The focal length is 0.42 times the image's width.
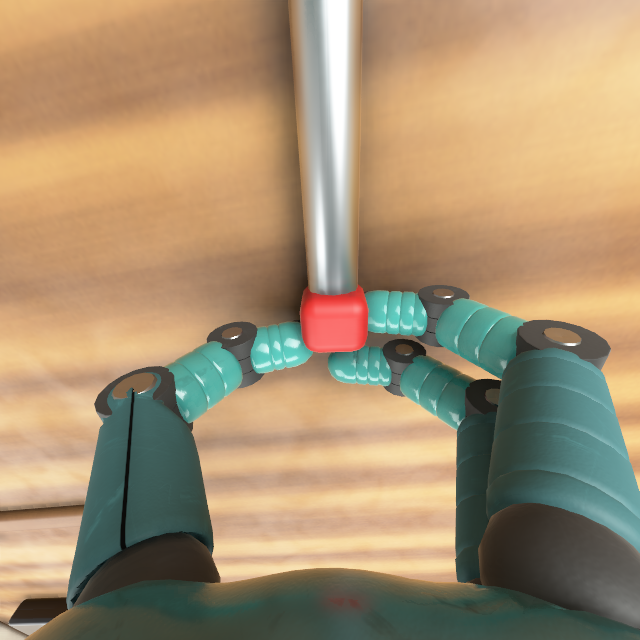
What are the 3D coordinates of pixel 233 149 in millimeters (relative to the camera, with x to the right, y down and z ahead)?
(-28, -55, 92)

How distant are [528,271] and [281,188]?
98 millimetres

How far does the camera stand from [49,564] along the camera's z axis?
25.2cm

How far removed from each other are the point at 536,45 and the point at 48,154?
0.497 feet

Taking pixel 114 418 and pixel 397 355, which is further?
pixel 397 355

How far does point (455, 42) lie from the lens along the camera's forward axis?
0.078 metres

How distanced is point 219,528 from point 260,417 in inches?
4.98

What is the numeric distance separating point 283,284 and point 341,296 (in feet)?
0.098

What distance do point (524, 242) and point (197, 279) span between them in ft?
0.410

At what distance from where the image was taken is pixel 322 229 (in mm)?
86

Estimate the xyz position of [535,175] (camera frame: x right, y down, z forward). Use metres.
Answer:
(0.071, -0.047, 0.093)

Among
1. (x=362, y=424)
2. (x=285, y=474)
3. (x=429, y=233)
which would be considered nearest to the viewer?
(x=429, y=233)

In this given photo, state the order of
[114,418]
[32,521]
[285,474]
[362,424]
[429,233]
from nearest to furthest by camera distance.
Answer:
[114,418], [429,233], [362,424], [285,474], [32,521]

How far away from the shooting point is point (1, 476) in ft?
0.614

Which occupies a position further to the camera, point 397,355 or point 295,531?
point 295,531

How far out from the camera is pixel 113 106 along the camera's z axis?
3.44 inches

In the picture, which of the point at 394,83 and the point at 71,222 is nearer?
the point at 394,83

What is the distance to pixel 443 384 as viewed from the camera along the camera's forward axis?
0.091m

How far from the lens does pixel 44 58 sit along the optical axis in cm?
8.2

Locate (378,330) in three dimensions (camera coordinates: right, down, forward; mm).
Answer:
(21, 4, 101)

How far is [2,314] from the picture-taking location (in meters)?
0.126

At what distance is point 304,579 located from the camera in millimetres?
33
